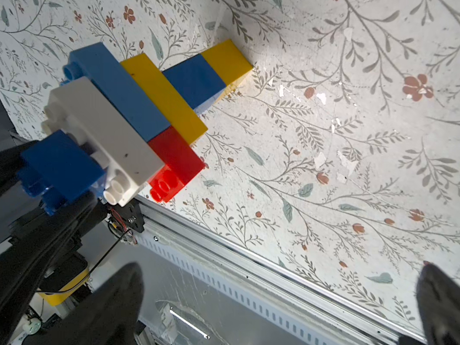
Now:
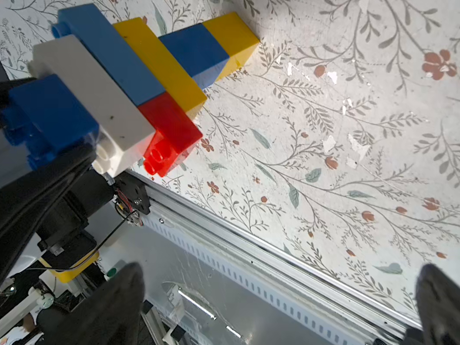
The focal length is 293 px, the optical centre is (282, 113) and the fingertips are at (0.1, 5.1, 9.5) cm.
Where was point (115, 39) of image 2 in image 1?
[124, 78]
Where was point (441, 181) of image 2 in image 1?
[424, 193]
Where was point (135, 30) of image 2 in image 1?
[142, 67]
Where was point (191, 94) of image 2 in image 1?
[193, 126]
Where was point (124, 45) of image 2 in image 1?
[132, 83]
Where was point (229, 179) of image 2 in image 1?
[224, 195]
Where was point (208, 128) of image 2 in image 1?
[203, 146]
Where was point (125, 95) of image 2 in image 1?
[136, 133]
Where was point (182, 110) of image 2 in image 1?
[186, 142]
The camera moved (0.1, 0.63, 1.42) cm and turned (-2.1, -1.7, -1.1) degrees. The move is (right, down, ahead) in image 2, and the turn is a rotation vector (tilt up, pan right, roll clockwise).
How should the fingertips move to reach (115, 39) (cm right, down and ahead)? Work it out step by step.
In image 1: (124, 78)
Lens distortion: small, but non-square pixels can throw off triangulation
Depth by eye ~ 14.0 cm
Right of the camera ~ -8.0 cm
Down from the camera ~ -3.3 cm
Offset = (right, down, depth) - fingertips = (-8.0, -3.3, 14.0) - (0.1, 5.1, 9.5) = (-8.1, -8.4, 4.5) cm
Would the fingertips close on that exact spot? no
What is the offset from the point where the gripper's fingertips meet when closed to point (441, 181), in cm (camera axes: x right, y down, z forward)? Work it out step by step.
In image 1: (424, 193)
Lens distortion: small
Corrected for the turn = (424, 193) rotated by (2.1, 1.7, 1.1) degrees = (432, 185)
Shift in x = 432 - 441 = -9 px, too small to triangulate
Depth by eye ~ 21.3 cm
Right of the camera ~ 11.6 cm
Down from the camera ~ 4.6 cm
Offset = (right, down, depth) - fingertips = (11.6, 4.6, 21.3) - (0.1, 5.1, 9.5) = (11.5, -0.5, 11.8) cm
Would the fingertips close on that exact spot? no
